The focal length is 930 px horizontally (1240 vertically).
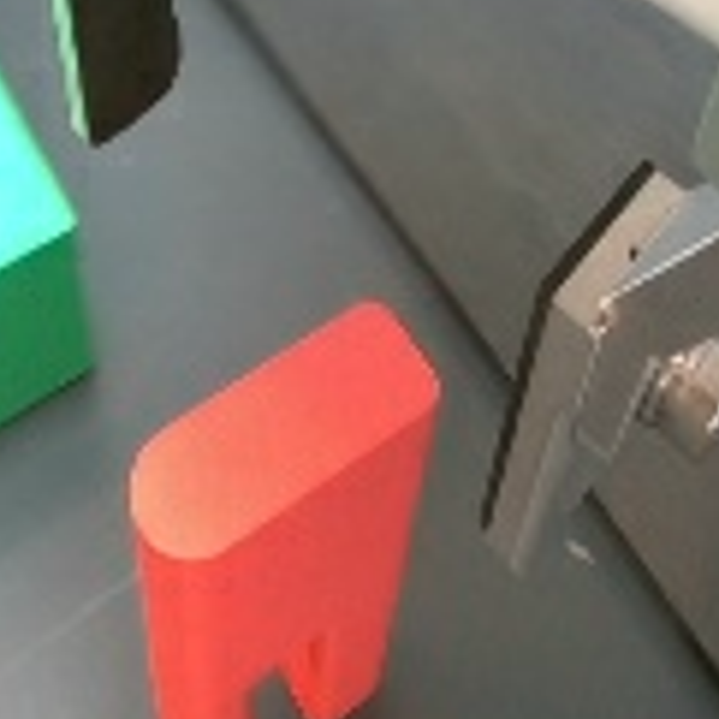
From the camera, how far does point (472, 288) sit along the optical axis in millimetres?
324

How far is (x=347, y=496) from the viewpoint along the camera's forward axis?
18.2cm

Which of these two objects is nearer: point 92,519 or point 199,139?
point 92,519

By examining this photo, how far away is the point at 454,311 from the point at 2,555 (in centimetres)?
16.6

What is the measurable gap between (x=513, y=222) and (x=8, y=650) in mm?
190

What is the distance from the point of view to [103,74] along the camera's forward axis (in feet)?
0.500

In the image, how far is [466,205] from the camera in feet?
1.077

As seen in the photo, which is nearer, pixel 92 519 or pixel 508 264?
pixel 92 519

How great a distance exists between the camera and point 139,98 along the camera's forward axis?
0.524 ft

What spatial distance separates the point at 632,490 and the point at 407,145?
0.405 ft

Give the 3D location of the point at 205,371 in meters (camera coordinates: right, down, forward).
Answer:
(-0.053, 0.003, 0.312)

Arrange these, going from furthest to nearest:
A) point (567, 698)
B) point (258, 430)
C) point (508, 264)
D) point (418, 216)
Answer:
1. point (418, 216)
2. point (508, 264)
3. point (567, 698)
4. point (258, 430)

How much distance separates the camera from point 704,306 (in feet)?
0.336

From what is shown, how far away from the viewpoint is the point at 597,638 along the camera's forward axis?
27.8cm

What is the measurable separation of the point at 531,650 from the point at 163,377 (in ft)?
0.443

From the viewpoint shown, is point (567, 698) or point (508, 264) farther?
point (508, 264)

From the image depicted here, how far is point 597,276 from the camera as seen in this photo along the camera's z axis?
0.369 feet

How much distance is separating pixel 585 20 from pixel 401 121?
6.9cm

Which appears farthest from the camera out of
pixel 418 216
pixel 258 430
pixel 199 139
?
pixel 199 139

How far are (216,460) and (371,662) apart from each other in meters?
0.092

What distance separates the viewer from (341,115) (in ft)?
1.189

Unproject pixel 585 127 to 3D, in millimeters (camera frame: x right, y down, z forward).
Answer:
(71, -55, 307)

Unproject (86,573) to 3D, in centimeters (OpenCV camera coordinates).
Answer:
(-8.2, 4.8, 27.0)
